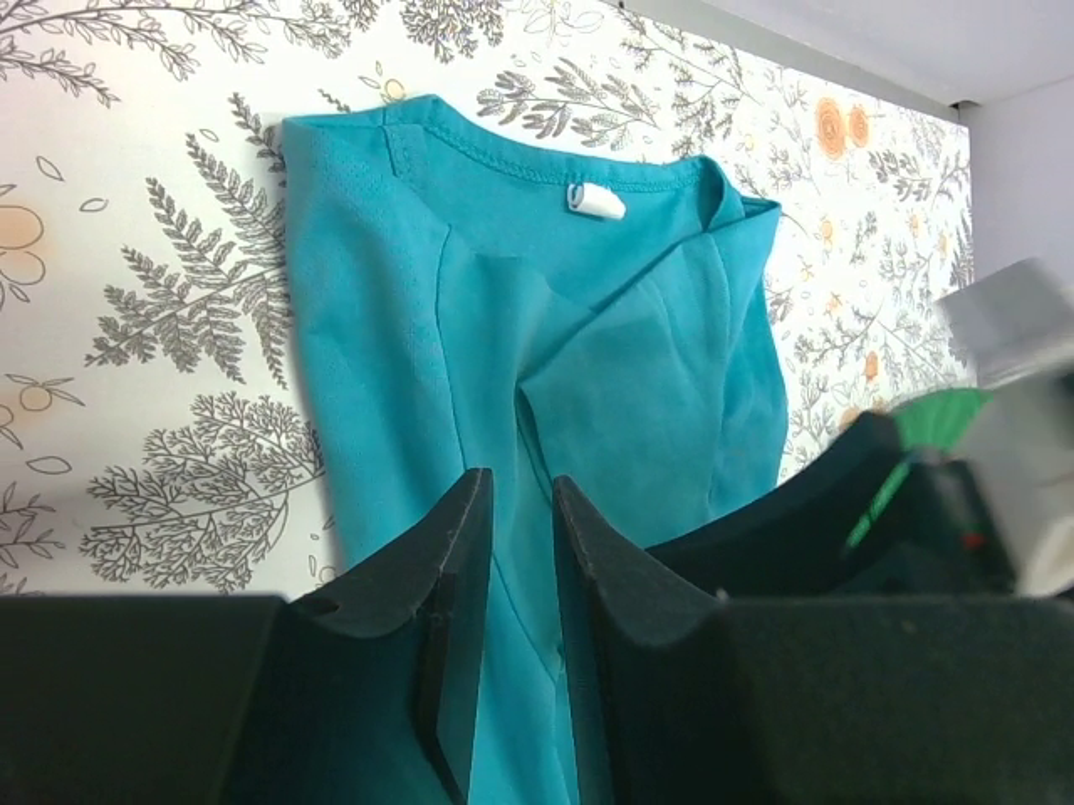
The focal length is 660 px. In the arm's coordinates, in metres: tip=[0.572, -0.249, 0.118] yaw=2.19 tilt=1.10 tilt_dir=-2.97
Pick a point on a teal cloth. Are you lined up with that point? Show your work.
Teal cloth: at (487, 326)
Going straight down, the gripper lands at: (357, 475)
Gap right in the picture ≈ 0.049 m
Gap up in the picture ≈ 0.053 m
Picture right, in the arm's axes = (cos(yaw), sin(yaw)) = (cos(2.19), sin(2.19)) = (-0.580, 0.814)
Picture up, in the arm's axes = (-sin(yaw), cos(yaw)) = (-0.814, -0.580)
Move = gap right × picture right + gap up × picture up = 0.049 × (-0.580, 0.814) + 0.053 × (-0.814, -0.580) = (-0.072, 0.009) m
New position = tip + move = (0.572, -0.249) + (-0.072, 0.009) = (0.500, -0.240) m
Distance to move = √((-0.072)² + 0.009²) = 0.073 m
Lined up (within 0.02 m)? 0.073 ≥ 0.02, so no
